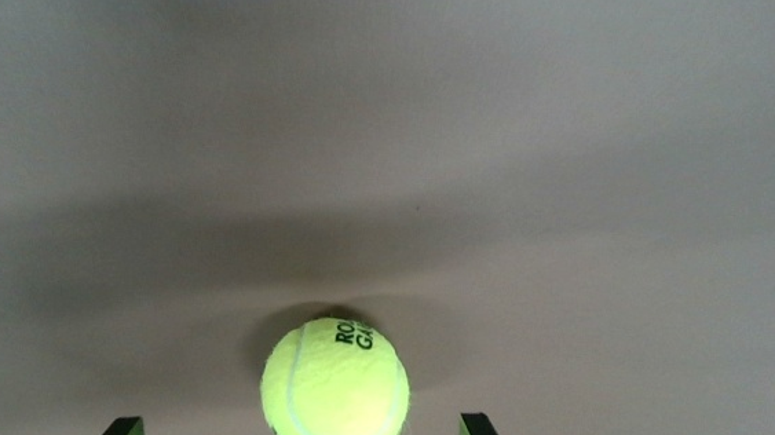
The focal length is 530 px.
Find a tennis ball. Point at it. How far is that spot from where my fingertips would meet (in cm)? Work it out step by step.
Where the fingertips would meet: at (302, 424), depth ≈ 16.4 cm
Tennis ball: at (332, 380), depth ≈ 22.8 cm
Forward = object depth - fingertip depth = 22.8 - 16.4 = 6.4 cm
Right of the fingertips ≈ 0.8 cm
Down from the fingertips ≈ 0.5 cm
Distance = sqrt(forward^2 + right^2 + down^2) = sqrt(6.4^2 + 0.8^2 + 0.5^2) = 6.5 cm
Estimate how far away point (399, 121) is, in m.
0.219
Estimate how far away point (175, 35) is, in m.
0.203
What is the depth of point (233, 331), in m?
0.276
